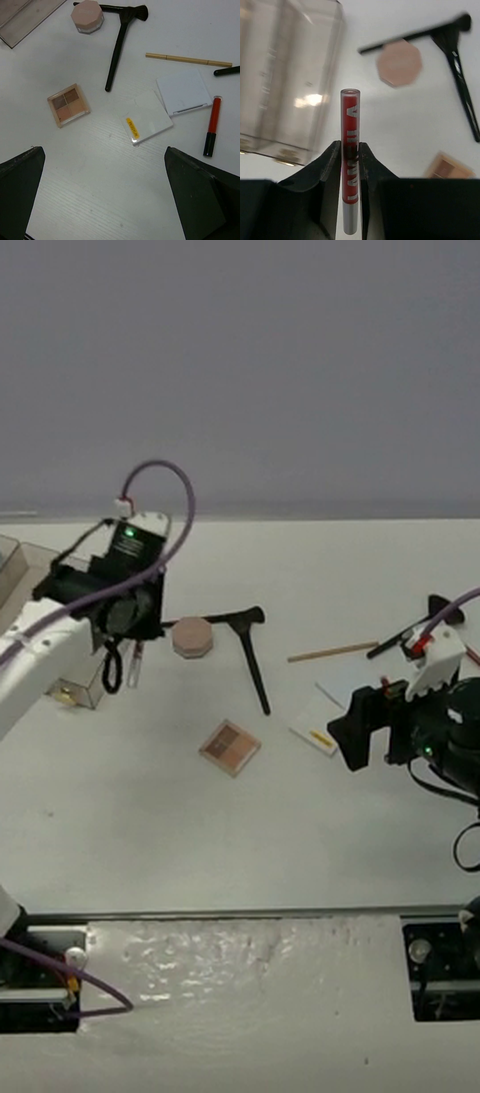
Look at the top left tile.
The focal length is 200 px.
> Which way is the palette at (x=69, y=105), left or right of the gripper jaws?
Horizontally, the palette at (x=69, y=105) is offset from the gripper to the left.
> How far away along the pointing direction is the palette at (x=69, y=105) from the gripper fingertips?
Along the tool axis, the palette at (x=69, y=105) sits beyond the tool tip by 7.9 inches.
